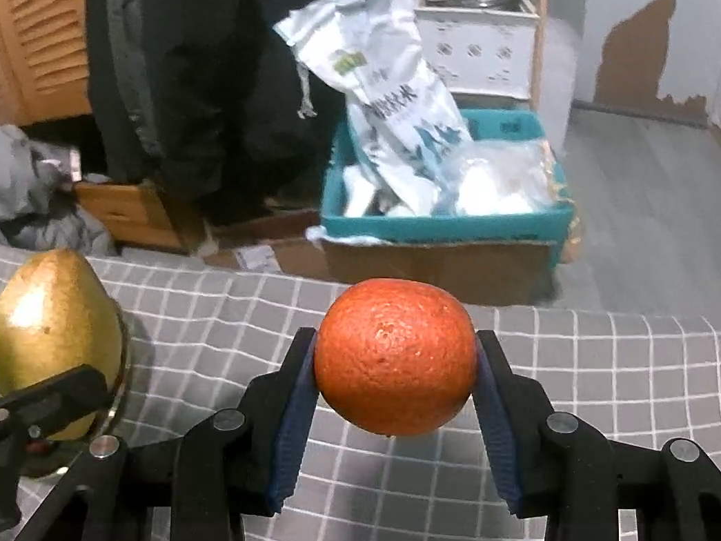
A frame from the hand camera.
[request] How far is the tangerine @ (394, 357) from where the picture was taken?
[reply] 9.3 cm
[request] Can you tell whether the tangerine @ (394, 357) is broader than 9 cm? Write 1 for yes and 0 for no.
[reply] 0
